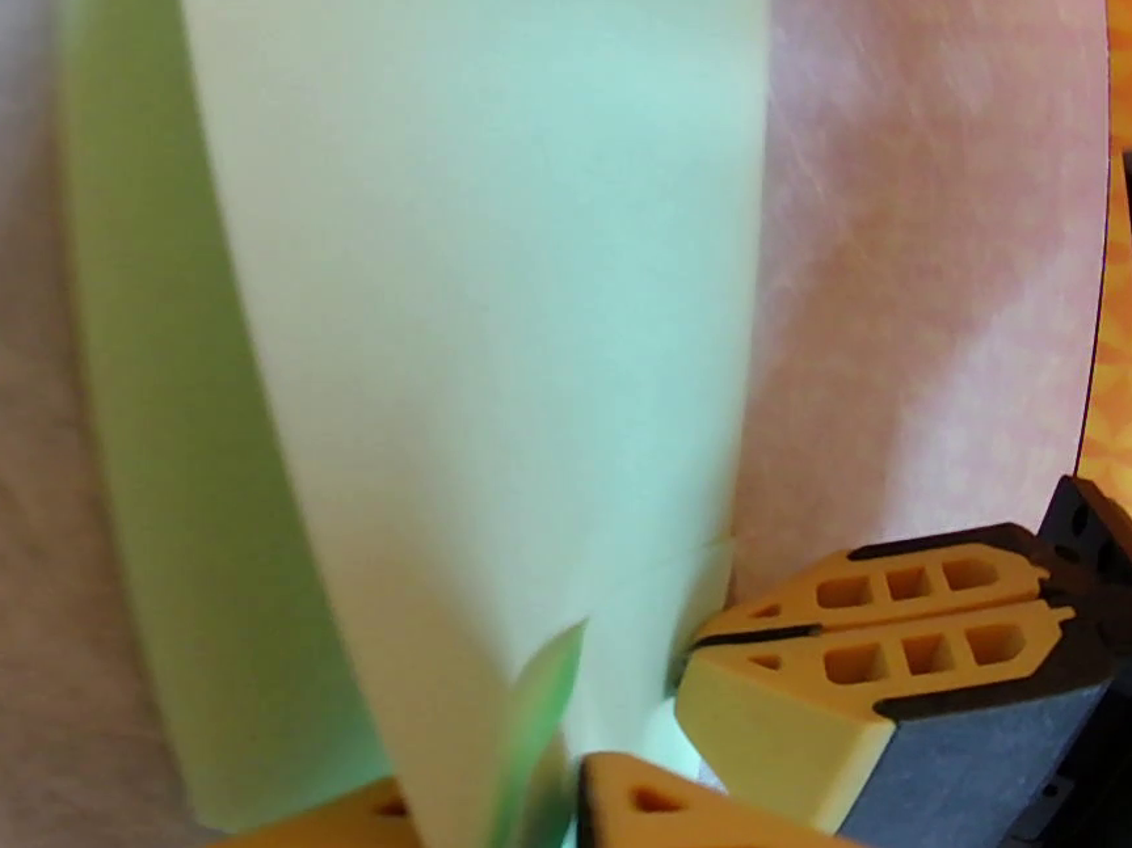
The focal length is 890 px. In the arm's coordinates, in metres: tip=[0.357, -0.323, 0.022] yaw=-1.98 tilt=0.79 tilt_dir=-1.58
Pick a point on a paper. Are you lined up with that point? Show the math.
Paper: pixel (478, 39)
Where the gripper would land, going straight down: (454, 739)
Error right in the picture ~ 0.010 m
Error up in the picture ~ 0.075 m
Picture right, in the arm's axes = (cos(yaw), sin(yaw)) = (cos(-1.98), sin(-1.98)) = (-0.398, -0.917)
Picture up, in the arm's axes = (-sin(yaw), cos(yaw)) = (0.917, -0.398)
Move = error right * picture right + error up * picture up = 0.010 * (-0.398, -0.917) + 0.075 * (0.917, -0.398) = (0.065, -0.039) m
Target = tip + move = (0.357, -0.323) + (0.065, -0.039) = (0.422, -0.362) m
Length of the move = sqrt(0.065**2 + (-0.039)**2) = 0.076 m
Lined up (within 0.02 m)? 0.076 >= 0.02, so no
